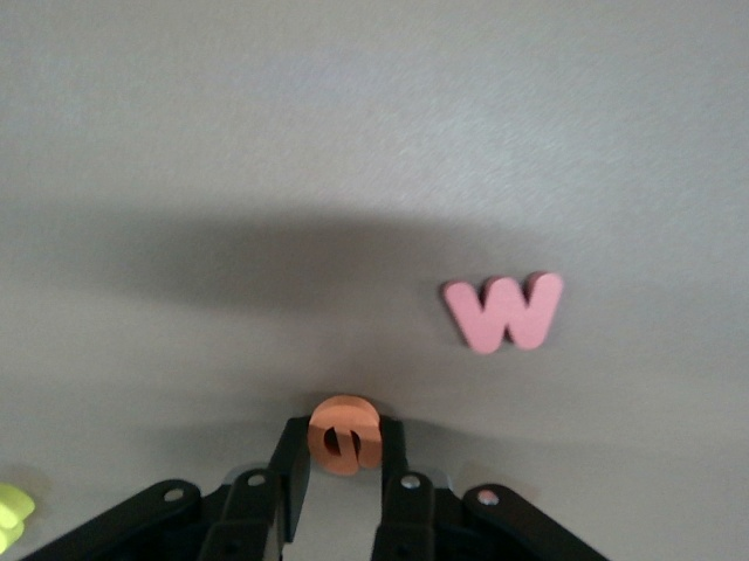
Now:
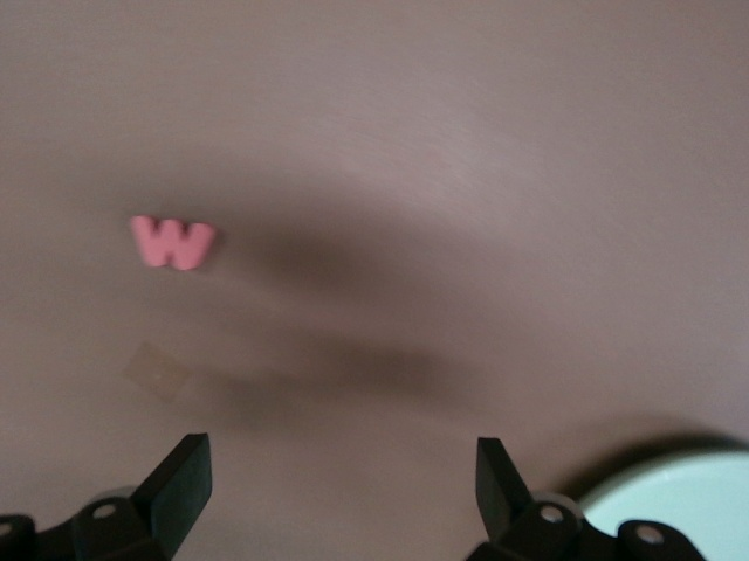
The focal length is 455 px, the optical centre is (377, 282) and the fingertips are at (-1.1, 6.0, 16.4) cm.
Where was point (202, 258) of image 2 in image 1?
[552, 324]
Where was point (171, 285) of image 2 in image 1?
[516, 375]
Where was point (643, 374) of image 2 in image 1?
out of view
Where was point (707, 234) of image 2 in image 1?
out of view
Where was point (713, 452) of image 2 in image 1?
out of view
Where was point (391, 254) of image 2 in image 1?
out of view
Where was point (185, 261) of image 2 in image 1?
[533, 334]
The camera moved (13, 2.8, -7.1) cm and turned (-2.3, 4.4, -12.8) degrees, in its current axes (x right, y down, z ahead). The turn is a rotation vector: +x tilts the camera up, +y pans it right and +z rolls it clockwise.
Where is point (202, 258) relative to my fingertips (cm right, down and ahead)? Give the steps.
In image 1: (552, 324)
Lens distortion: small
Without the rotation = (552, 324) rotated by (2.3, -4.4, 12.8) degrees = (501, 338)
Disparity in x = 501 - 202 = 299 px
Pixels from centre = 501 - 377 = 124 px
Depth = (focal length * move right - pixels from centre * move ahead) / disparity = (455 * 13 - 124 * (-7.1)) / 299 = (5915 - (-880.4)) / 299 = 6795.4 / 299 = 22.7 cm
Right of the camera = (x - centre x) * depth / focal length = (202 - 377) * 22.7 / 455 = -8.7 cm
Down from the camera = (y - centre y) * depth / focal length = (258 - 282) * 22.7 / 455 = -1.2 cm
From the fingertips = (right, down, depth) - fingertips = (-8.7, -1.2, 22.7) - (-1.1, 6.0, 16.4) = (-7.6, -7.2, 6.3) cm
Between the fingers? no
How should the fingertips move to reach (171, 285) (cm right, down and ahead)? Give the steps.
In image 1: (516, 375)
Lens distortion: small
Without the rotation = (516, 375) rotated by (2.3, -4.4, 12.8) degrees = (457, 379)
Disparity in x = 457 - 171 = 286 px
Pixels from centre = 457 - 377 = 80 px
Depth = (focal length * move right - pixels from centre * move ahead) / disparity = (455 * 13 - 80 * (-7.1)) / 286 = (5915 - (-568)) / 286 = 6483 / 286 = 22.7 cm
Right of the camera = (x - centre x) * depth / focal length = (171 - 377) * 22.7 / 455 = -10.3 cm
Down from the camera = (y - centre y) * depth / focal length = (285 - 282) * 22.7 / 455 = 0.1 cm
From the fingertips = (right, down, depth) - fingertips = (-10.3, 0.1, 22.7) - (-1.1, 6.0, 16.4) = (-9.2, -5.9, 6.3) cm
Between the fingers? no
